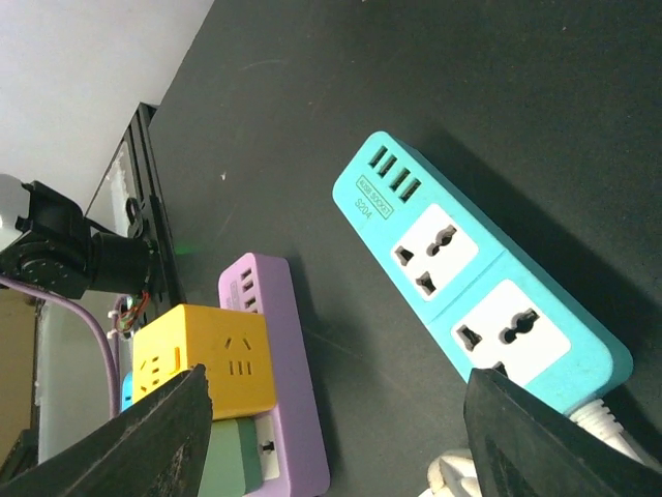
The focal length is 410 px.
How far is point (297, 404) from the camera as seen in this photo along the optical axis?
0.248m

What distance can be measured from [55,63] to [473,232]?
0.637 meters

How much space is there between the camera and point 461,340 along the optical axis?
165 mm

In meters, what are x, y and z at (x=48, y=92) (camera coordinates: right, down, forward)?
(-0.407, -0.229, 0.585)

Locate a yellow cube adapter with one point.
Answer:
(202, 357)

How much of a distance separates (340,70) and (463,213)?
17.9 centimetres

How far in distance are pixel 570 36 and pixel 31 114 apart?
27.72 inches

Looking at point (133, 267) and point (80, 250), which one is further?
point (133, 267)

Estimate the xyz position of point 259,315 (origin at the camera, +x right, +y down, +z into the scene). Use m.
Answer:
(-0.043, 0.042, 0.259)

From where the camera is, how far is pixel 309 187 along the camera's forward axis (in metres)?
0.301

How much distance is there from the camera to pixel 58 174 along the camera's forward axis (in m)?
0.698

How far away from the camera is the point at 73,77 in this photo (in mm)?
577

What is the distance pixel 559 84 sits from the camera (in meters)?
0.186

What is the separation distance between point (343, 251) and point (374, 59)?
0.134 m

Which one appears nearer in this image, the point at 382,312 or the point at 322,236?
the point at 382,312

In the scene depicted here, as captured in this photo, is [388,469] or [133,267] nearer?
[388,469]

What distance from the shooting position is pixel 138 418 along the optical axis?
71 millimetres

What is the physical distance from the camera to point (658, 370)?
0.144 m
